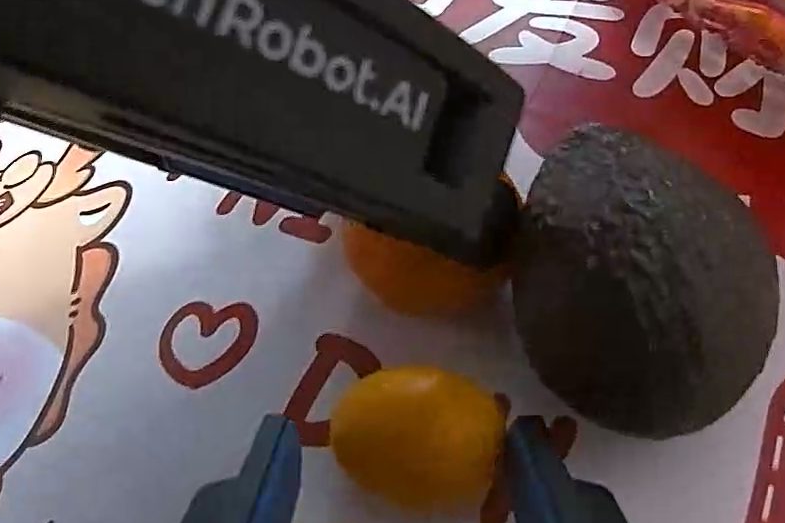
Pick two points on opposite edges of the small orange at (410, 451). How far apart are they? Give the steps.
True size ≈ 3.0 cm
Opposite edges: (397, 508), (432, 366)
Size in the image = √((432 - 397)² + (508 - 366)²) = 146 px
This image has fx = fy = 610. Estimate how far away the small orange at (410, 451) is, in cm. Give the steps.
Distance from the camera = focal length · true size / size in the image = 610 · 3.0 / 146 = 12.5 cm
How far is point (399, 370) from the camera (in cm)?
12.5
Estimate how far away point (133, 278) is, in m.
0.18
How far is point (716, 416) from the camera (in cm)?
10.5
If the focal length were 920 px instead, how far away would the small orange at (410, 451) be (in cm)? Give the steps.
Distance from the camera = focal length · true size / size in the image = 920 · 3.0 / 146 = 18.9 cm
